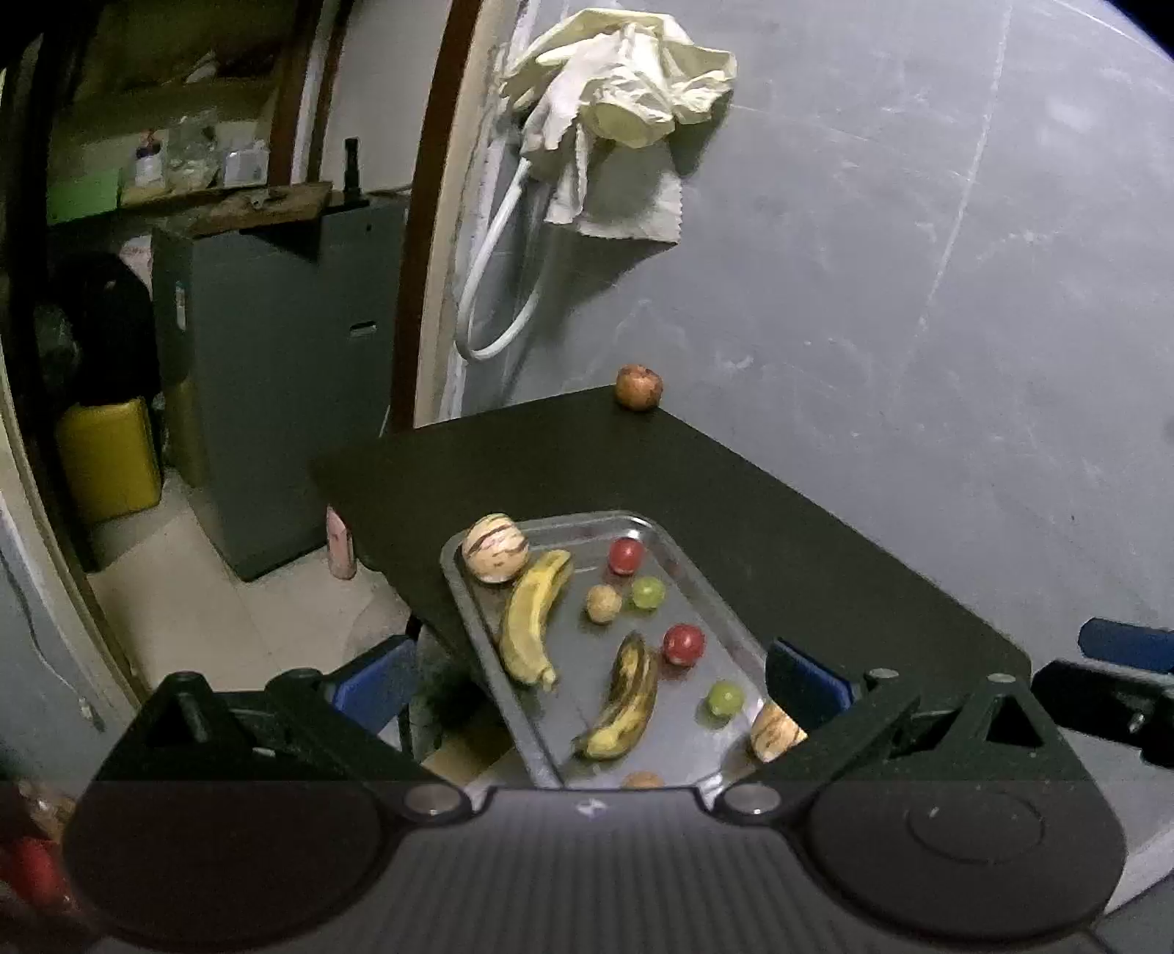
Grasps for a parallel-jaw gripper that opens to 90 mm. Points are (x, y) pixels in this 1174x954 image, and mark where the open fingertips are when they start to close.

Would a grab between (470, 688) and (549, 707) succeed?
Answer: No

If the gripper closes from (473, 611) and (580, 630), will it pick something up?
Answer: Yes

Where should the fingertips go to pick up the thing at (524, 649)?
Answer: [[489, 616], [560, 632]]

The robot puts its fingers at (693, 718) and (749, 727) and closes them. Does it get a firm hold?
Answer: No

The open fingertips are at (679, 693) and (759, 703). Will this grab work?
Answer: Yes

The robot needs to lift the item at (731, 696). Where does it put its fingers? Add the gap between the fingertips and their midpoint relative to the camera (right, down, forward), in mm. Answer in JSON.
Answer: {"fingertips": [[694, 687], [747, 723]], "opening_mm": 47, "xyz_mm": [90, 142, 363]}

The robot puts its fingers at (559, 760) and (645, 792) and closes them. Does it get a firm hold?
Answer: No

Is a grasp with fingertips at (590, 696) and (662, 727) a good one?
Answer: Yes

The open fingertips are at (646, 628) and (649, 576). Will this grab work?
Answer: Yes

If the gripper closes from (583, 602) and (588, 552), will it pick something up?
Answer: No

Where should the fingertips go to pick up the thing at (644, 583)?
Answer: [[627, 586], [661, 615]]

